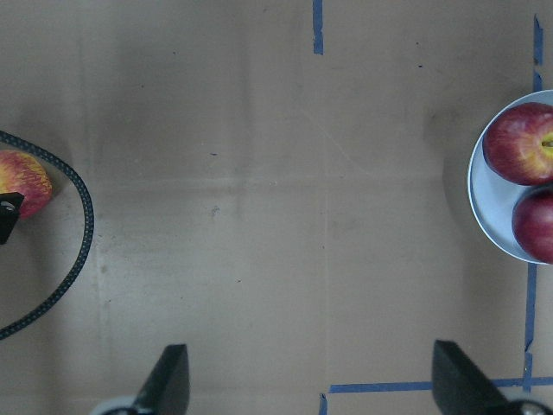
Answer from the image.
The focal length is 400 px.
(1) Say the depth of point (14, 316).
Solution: Roughly 17.5 in from the viewpoint.
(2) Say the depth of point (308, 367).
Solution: Roughly 17.9 in from the viewpoint.
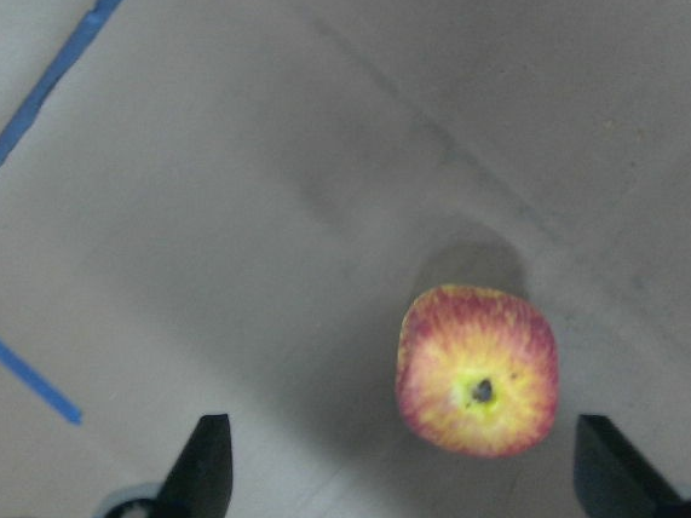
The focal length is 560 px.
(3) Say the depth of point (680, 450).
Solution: Roughly 10.5 in from the viewpoint.
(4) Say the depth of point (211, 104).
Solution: Roughly 10.4 in from the viewpoint.
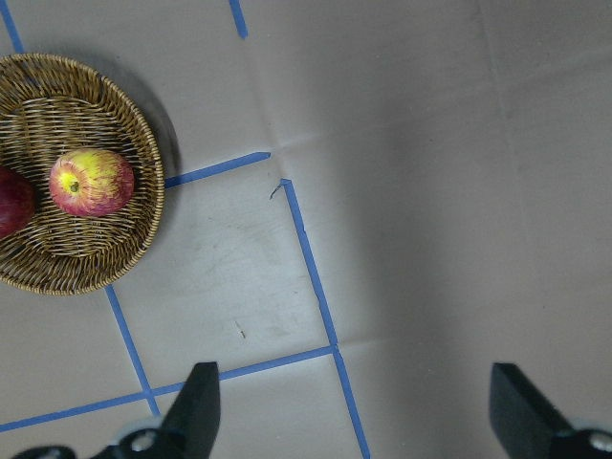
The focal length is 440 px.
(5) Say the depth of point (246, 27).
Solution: Roughly 18.2 in from the viewpoint.
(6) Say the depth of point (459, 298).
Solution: Roughly 19.8 in from the viewpoint.
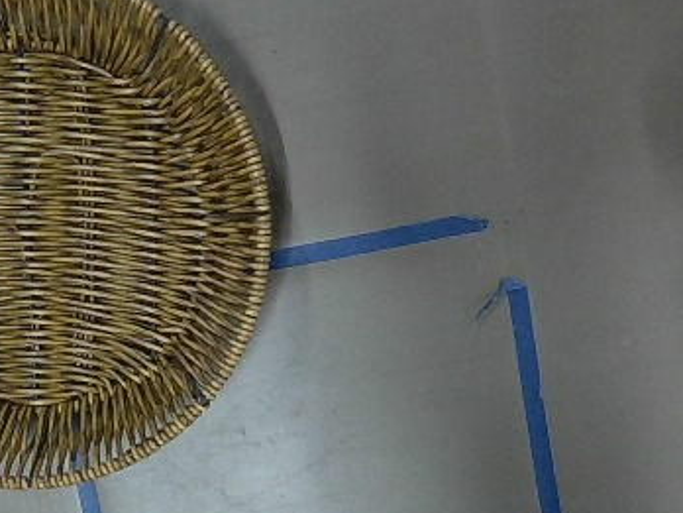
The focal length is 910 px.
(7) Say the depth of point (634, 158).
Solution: Roughly 18.3 in from the viewpoint.
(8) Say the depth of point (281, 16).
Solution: Roughly 18.2 in from the viewpoint.
